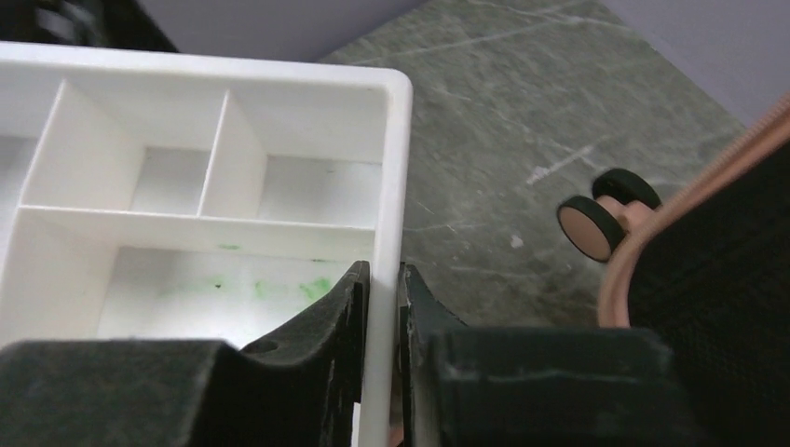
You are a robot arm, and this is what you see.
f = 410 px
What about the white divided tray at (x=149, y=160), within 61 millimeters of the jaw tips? No.
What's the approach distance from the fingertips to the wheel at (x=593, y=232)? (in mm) 94 millimeters.
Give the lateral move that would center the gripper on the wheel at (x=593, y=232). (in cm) Right 13.9 centimeters.
